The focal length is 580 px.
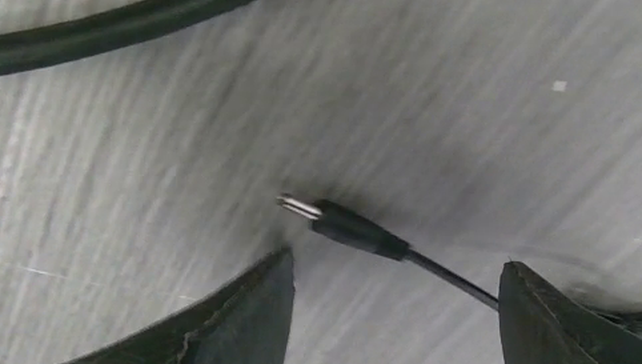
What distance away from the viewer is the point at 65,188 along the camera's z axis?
0.430ft

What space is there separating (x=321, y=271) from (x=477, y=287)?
0.05m

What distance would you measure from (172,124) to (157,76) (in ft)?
0.04

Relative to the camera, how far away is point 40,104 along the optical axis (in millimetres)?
118

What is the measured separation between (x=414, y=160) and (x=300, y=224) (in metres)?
0.03

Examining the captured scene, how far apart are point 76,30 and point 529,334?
97mm

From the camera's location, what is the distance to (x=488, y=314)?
0.18 metres

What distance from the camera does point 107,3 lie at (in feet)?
0.35

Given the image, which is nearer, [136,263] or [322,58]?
[322,58]

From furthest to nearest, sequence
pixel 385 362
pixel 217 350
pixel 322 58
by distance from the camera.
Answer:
pixel 385 362
pixel 322 58
pixel 217 350

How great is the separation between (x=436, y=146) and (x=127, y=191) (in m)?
0.07

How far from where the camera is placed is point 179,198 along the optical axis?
0.448 feet

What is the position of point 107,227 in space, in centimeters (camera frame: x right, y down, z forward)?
(-4.8, 1.1, 13.9)

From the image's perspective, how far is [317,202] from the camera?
0.14m

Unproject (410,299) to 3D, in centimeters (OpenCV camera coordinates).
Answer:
(2.8, 3.6, 17.2)

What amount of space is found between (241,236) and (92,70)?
5.3cm

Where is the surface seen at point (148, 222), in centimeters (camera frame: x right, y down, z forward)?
(-3.9, 0.9, 14.0)

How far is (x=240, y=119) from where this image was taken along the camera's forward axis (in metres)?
0.12

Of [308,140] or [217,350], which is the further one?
[308,140]

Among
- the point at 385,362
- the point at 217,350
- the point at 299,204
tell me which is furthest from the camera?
the point at 385,362

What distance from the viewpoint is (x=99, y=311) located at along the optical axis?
6.20 inches

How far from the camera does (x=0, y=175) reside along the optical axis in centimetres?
12.7

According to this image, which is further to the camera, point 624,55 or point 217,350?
point 624,55
